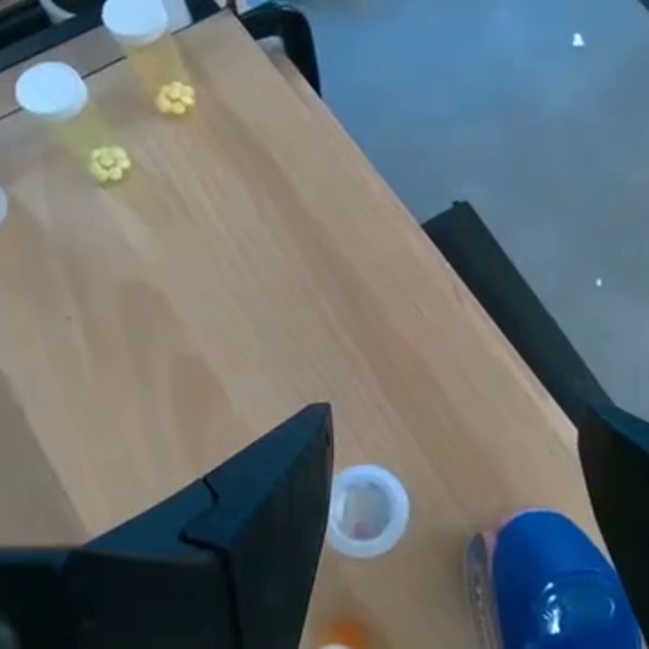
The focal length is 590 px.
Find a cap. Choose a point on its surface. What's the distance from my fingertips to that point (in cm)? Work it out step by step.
Where the fingertips would meet: at (466, 424), depth ~ 10.9 cm
Cap: at (51, 91), depth ~ 24.1 cm
Ahead = object depth - fingertip depth = 24.1 - 10.9 = 13.2 cm
Right of the fingertips ~ -16.0 cm
Down from the fingertips ~ -11.6 cm
Straight-line distance = sqrt(ahead**2 + right**2 + down**2) = sqrt(13.2**2 + (-16.0)**2 + (-11.6)**2) = 23.8 cm
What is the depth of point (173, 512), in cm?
6.5
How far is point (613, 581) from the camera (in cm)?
17.0
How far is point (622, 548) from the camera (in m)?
0.089
